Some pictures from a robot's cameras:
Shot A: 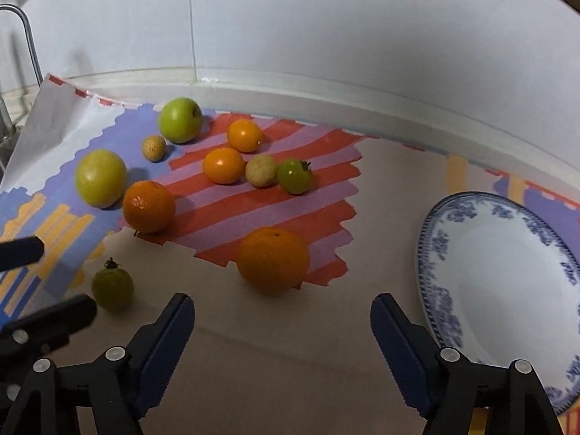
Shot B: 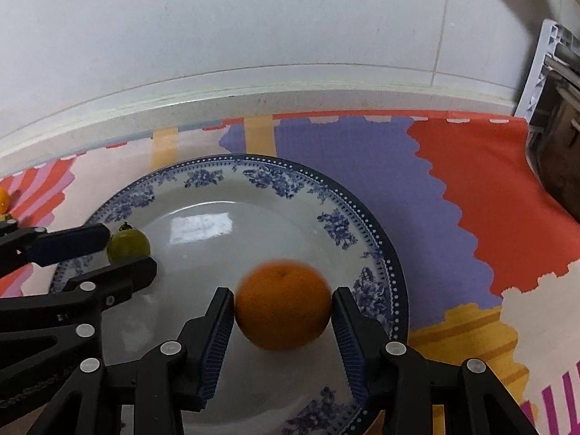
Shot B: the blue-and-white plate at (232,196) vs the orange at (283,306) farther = blue-and-white plate
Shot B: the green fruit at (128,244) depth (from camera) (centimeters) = 14.6
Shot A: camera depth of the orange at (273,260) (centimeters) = 15.0
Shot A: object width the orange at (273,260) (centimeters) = 4.1
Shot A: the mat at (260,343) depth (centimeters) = 14.6
